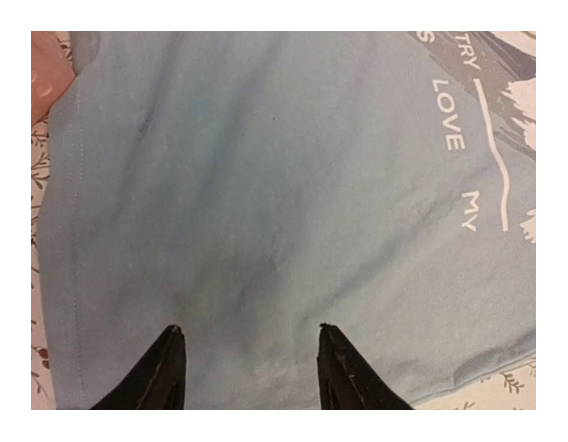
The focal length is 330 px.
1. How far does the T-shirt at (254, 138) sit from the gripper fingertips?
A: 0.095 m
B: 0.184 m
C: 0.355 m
A
